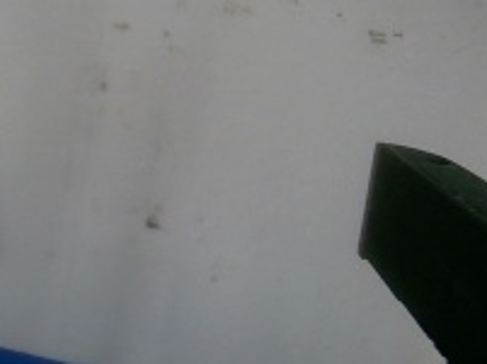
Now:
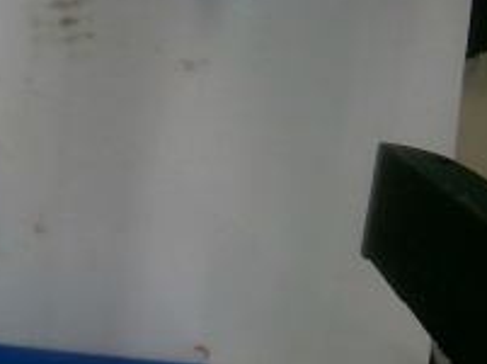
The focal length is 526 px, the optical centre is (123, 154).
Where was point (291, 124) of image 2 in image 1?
out of view
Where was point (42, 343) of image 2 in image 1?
out of view
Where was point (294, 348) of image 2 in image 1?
out of view
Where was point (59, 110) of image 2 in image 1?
[201, 76]
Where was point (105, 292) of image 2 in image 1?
[225, 315]
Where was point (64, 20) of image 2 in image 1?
out of view
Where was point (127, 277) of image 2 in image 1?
[257, 299]
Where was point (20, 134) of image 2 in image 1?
[146, 101]
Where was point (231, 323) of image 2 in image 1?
out of view
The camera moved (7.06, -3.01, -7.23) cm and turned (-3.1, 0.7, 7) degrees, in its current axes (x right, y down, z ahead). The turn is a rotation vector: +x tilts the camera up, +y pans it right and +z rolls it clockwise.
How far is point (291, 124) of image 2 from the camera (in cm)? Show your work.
In image 1: out of view, so can't triangulate
Estimated depth ≈ 32.1 cm
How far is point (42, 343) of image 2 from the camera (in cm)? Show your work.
In image 1: out of view, so can't triangulate
Estimated depth ≈ 36.0 cm
